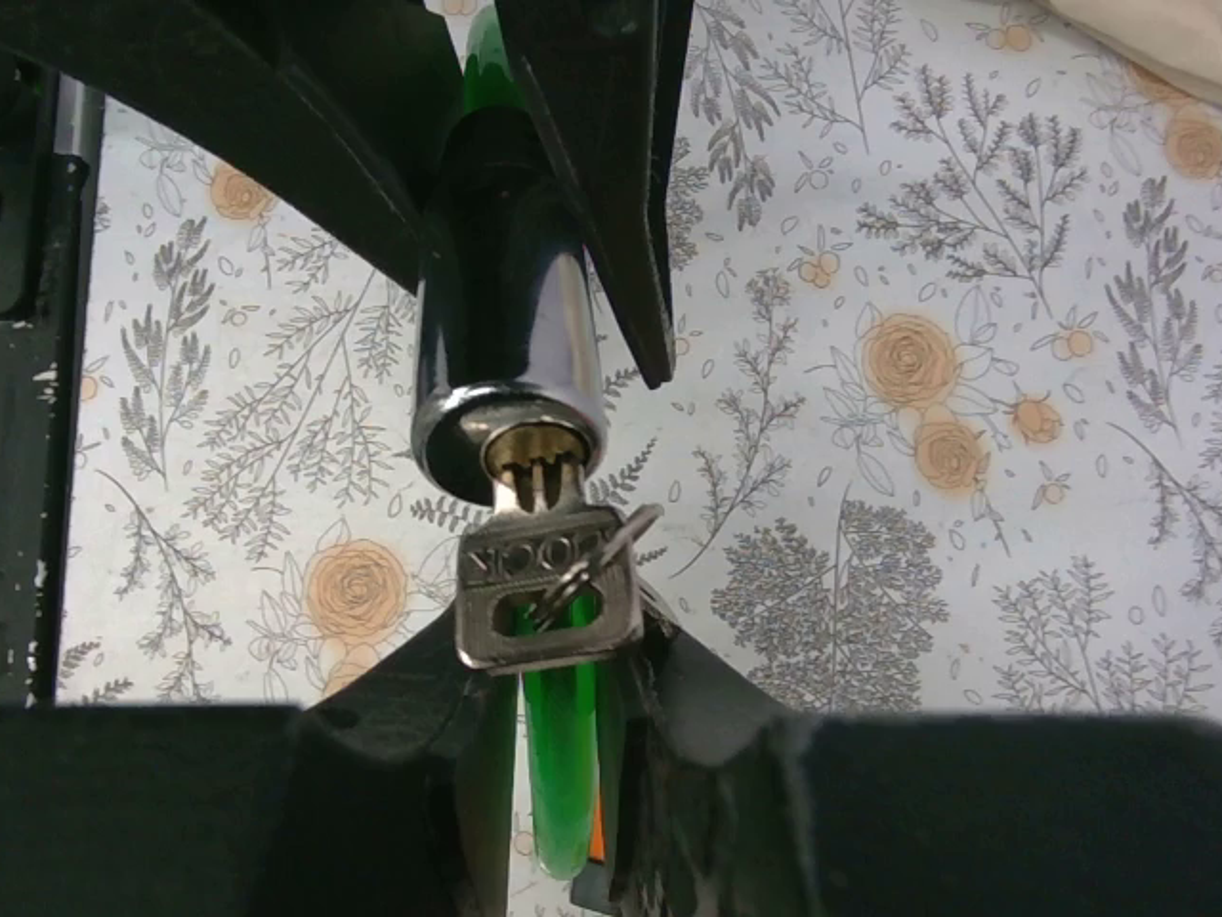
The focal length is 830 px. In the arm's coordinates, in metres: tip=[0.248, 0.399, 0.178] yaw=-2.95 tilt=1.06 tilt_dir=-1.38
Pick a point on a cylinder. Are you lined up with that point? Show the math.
Cylinder: pixel (506, 358)
Going straight down, the gripper lands at: (559, 569)
Error right in the picture ≈ -0.005 m
Error up in the picture ≈ 0.018 m
Picture right, in the arm's axes = (cos(yaw), sin(yaw)) = (cos(-2.95), sin(-2.95)) = (-0.982, -0.190)
Picture up, in the arm's axes = (-sin(yaw), cos(yaw)) = (0.190, -0.982)
Move = error right * picture right + error up * picture up = -0.005 * (-0.982, -0.190) + 0.018 * (0.190, -0.982) = (0.008, -0.017) m
Goal = tip + move = (0.248, 0.399) + (0.008, -0.017) = (0.256, 0.382) m
Distance to move = sqrt(0.008^2 + (-0.017)^2) = 0.019 m
Lined up (within 0.02 m)? 0.019 < 0.02, so yes
